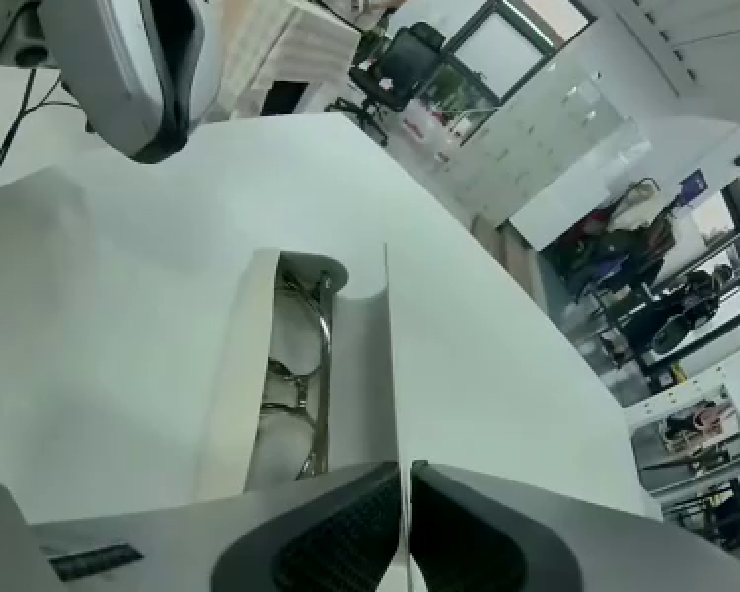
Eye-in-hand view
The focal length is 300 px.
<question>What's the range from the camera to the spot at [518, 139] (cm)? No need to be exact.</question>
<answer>250 centimetres</answer>
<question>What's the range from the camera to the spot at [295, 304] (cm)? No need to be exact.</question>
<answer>18 centimetres</answer>
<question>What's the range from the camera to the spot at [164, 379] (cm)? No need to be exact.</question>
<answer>12 centimetres</answer>
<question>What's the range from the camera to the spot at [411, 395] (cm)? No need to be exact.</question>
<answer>20 centimetres</answer>
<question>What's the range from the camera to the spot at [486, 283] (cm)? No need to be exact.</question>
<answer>38 centimetres</answer>
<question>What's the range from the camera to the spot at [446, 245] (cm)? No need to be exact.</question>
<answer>37 centimetres</answer>
